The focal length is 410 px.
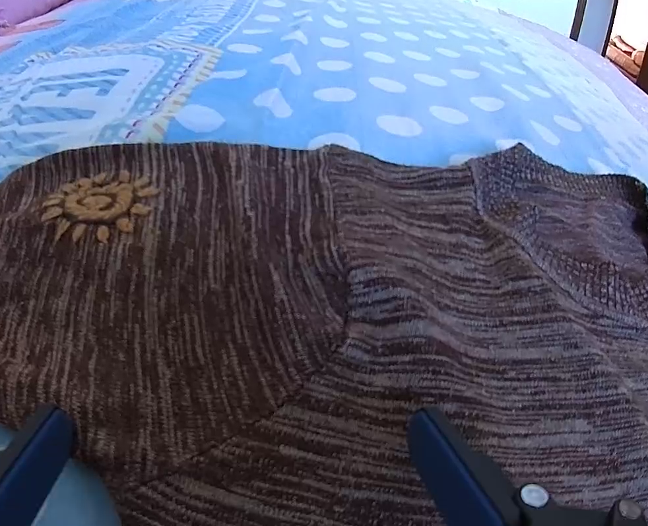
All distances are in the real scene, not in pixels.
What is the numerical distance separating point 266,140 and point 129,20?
381 mm

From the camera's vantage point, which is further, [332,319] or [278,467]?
[332,319]

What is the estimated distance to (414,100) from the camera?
11.55 inches

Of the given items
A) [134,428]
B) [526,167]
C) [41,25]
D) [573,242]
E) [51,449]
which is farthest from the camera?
[41,25]

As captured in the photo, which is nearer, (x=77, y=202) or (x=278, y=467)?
(x=278, y=467)

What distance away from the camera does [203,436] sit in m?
0.103

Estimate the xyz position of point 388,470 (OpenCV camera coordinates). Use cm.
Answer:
(2.1, 5.9, 10.5)

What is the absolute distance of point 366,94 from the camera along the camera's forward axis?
0.288 metres

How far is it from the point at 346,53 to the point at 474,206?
237mm

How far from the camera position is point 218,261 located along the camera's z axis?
148 millimetres

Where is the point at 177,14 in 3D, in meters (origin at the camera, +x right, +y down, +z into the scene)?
(-0.167, -0.326, 0.426)

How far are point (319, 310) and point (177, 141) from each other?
136 mm

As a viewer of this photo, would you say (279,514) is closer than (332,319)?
Yes

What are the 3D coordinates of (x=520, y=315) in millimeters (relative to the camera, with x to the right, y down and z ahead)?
(81, 19, 149)

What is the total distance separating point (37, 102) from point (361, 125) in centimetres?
24.9

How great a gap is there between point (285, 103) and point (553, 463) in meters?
0.247

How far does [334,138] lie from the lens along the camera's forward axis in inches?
9.20

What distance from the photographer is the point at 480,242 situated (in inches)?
6.87

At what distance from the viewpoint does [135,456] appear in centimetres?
9.4

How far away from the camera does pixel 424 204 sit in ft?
0.620

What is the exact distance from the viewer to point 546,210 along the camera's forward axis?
0.660 feet

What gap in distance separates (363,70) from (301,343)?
27.8 centimetres

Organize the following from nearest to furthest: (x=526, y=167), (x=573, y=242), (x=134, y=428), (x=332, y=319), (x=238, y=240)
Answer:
(x=134, y=428) < (x=332, y=319) < (x=238, y=240) < (x=573, y=242) < (x=526, y=167)
